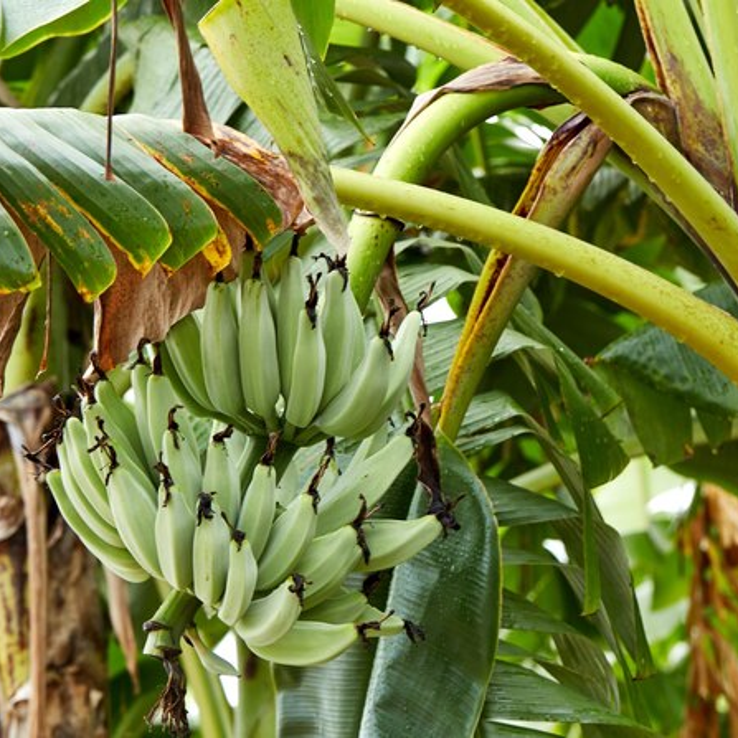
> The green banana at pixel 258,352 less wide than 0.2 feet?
Yes
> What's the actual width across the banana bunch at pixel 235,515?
I'd estimate 1.1 feet.
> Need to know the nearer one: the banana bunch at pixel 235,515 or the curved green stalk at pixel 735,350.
The banana bunch is nearer.
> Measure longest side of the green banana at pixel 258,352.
Maybe 0.5 feet.
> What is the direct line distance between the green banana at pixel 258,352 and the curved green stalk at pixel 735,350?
It comes to 1.7 feet.
